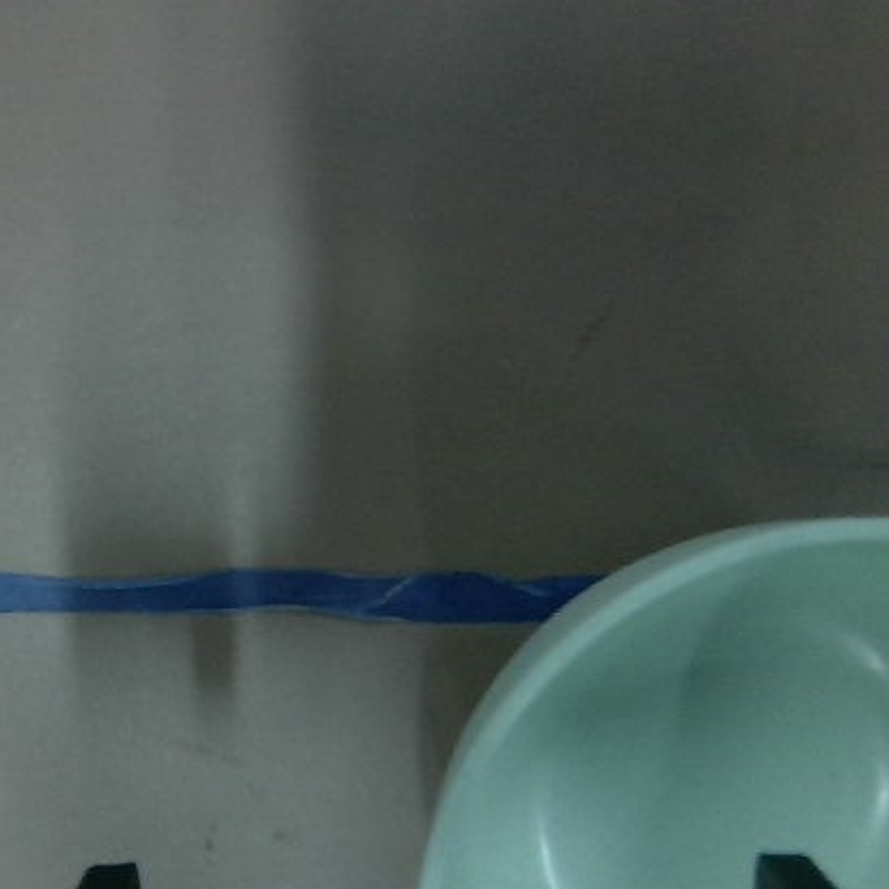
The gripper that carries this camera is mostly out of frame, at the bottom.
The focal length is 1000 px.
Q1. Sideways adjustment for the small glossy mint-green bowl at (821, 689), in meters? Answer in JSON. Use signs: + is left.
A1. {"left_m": -0.074}

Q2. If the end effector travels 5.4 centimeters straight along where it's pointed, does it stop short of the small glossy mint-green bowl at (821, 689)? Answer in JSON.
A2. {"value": false}

